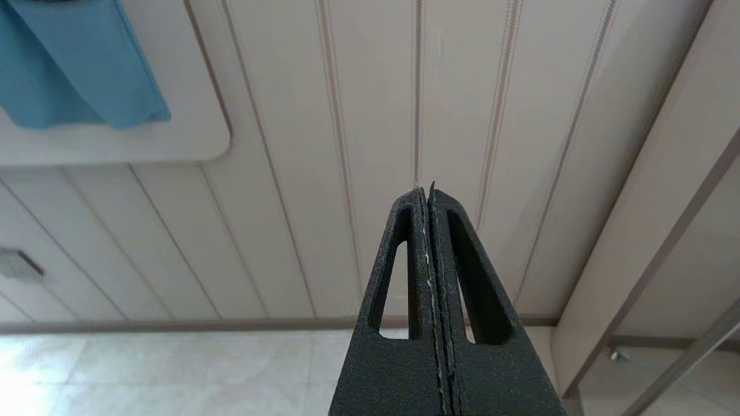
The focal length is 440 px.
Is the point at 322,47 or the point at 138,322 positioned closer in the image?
the point at 322,47

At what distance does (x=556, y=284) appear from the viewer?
98.9 cm

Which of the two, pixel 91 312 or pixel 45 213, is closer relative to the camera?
pixel 45 213

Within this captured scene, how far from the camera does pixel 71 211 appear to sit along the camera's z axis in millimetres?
856

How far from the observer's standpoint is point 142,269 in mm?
976

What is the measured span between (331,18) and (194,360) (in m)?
0.883

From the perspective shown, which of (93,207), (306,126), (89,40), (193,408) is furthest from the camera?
(193,408)

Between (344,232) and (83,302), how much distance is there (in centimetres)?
68.8

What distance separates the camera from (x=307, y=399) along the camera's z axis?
39.75 inches

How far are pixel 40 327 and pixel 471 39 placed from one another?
4.153 ft

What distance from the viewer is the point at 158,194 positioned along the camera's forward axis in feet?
2.690

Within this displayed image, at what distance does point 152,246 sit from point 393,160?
1.760 feet

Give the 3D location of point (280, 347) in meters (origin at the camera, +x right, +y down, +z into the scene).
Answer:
(-0.220, 0.347, 1.100)

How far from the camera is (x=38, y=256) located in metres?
0.954

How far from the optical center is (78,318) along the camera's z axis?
3.711 feet

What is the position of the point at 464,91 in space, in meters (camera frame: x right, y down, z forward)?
(0.141, -0.172, 0.658)

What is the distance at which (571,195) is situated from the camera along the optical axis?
2.603 ft

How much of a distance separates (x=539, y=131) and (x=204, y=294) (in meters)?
0.807

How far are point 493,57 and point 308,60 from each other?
25.9 centimetres

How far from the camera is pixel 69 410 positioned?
104.4 cm

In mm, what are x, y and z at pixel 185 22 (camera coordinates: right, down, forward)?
(-236, -237, 583)

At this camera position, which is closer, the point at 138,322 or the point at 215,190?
the point at 215,190

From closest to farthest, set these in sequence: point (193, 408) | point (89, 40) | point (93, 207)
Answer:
point (89, 40)
point (93, 207)
point (193, 408)
